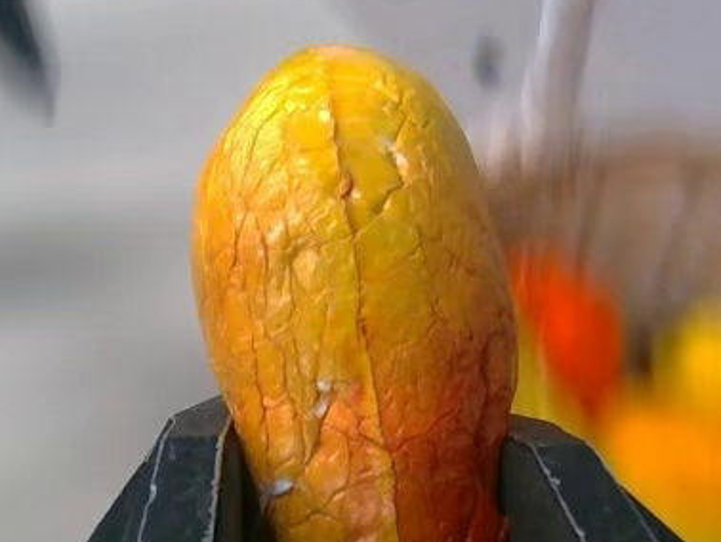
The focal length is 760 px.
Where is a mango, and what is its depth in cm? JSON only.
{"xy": [357, 380], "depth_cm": 7.3}
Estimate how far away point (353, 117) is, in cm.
8.2
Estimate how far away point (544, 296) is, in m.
0.26
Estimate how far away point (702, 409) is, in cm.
25.0
